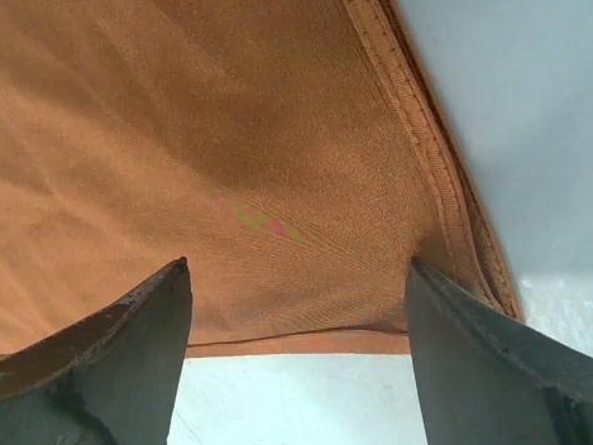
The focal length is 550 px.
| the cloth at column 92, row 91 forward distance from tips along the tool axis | 5.6 cm |
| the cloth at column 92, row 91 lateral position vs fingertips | left 6.5 cm |
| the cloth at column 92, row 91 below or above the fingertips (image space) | above |
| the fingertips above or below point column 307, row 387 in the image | above |
